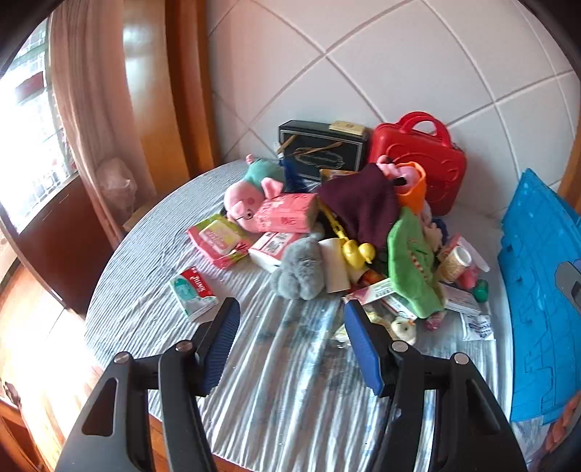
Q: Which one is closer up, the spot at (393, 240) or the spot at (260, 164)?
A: The spot at (393, 240).
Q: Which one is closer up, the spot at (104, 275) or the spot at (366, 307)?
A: The spot at (366, 307).
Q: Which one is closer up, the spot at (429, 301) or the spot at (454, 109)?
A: The spot at (429, 301).
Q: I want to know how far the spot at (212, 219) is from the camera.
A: 0.509 m.
